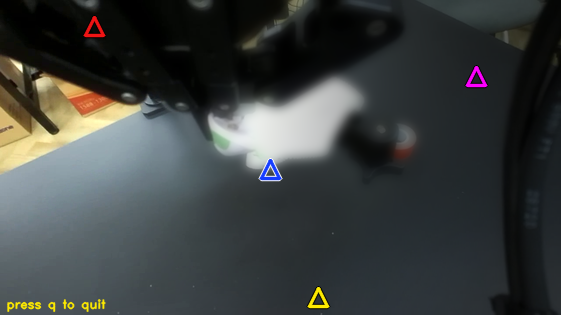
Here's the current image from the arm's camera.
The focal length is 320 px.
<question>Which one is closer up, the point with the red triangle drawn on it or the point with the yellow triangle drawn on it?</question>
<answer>The point with the red triangle drawn on it.</answer>
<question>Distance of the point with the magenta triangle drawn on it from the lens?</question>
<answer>22.9 inches.</answer>
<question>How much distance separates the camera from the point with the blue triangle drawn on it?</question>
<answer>19.7 inches.</answer>
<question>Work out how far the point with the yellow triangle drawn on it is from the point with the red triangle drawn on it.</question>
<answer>14.7 inches.</answer>
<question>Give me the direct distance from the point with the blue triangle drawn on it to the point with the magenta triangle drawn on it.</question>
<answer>16.2 inches.</answer>
